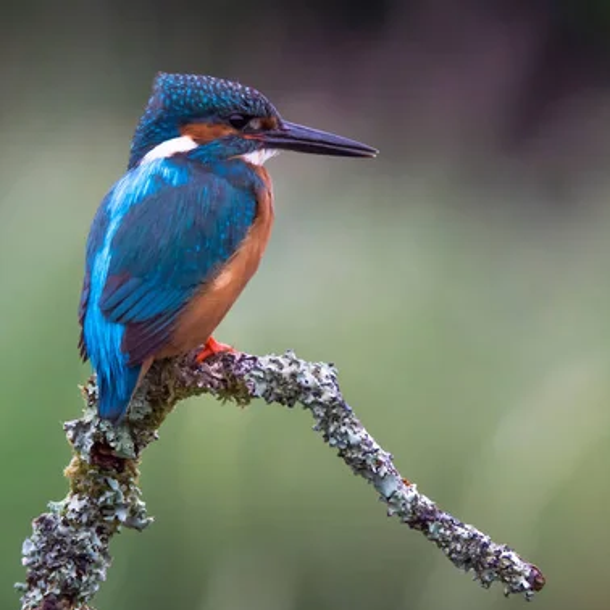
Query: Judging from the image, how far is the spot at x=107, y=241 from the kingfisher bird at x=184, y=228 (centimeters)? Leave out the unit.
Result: 2.7
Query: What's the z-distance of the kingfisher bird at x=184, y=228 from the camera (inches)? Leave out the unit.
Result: 26.3
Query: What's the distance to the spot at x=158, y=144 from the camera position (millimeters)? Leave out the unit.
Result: 709
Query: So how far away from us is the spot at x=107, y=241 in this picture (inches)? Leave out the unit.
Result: 25.7
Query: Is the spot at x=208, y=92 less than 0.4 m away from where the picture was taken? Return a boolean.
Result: False
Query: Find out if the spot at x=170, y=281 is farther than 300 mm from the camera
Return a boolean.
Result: True
